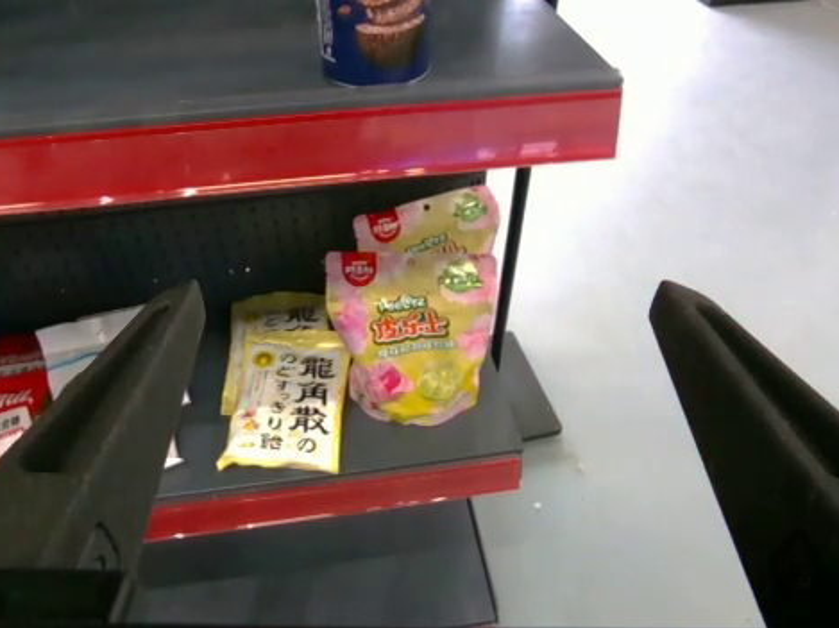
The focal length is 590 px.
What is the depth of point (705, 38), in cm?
248.2
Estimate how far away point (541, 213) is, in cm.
175.1
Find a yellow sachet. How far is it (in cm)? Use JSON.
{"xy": [296, 360], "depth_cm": 72.8}
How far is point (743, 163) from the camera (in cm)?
192.9
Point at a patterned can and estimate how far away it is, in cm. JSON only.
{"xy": [374, 29], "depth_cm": 32.2}
